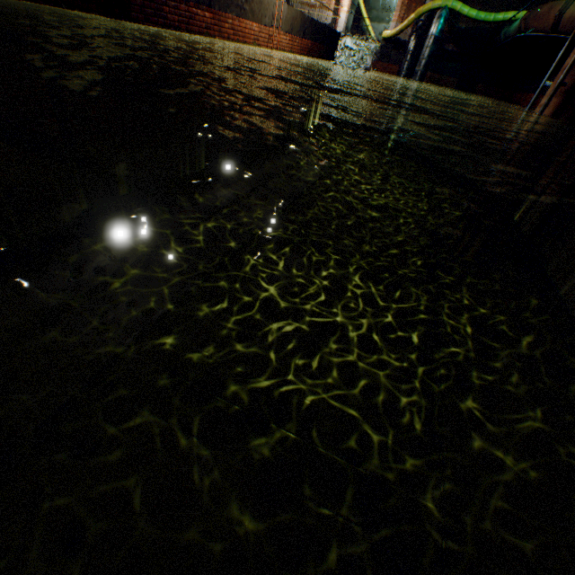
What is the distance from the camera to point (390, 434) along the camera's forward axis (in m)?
4.45

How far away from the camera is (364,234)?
9.76 metres

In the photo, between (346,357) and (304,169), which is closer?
(346,357)

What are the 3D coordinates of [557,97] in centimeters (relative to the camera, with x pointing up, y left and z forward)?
(422, -599, 638)

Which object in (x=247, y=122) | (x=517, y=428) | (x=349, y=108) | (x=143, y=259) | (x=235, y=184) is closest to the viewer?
(x=517, y=428)

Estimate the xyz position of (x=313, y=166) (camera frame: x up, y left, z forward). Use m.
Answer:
(5.62, -1.19, 13.38)

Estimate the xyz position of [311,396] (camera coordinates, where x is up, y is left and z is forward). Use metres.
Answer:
(-1.78, -0.39, 4.70)

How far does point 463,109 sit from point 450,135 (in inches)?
60.5

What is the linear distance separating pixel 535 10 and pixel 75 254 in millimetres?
17495

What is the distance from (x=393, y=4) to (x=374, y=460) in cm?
3529

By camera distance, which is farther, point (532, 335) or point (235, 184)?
point (235, 184)

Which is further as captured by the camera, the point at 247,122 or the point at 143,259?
the point at 247,122

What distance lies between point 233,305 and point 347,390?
2763 mm

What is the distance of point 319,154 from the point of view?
15.0m

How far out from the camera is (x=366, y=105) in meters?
20.3

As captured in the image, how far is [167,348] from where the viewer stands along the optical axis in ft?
15.7

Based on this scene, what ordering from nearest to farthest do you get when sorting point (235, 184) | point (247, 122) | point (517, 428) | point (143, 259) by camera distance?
point (517, 428)
point (143, 259)
point (235, 184)
point (247, 122)

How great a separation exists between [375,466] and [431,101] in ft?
73.8

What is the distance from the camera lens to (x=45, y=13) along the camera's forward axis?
4.14 meters

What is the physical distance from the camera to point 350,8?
73.1 ft

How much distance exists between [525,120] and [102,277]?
57.5ft

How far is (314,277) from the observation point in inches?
288

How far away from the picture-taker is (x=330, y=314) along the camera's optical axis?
6.39 metres
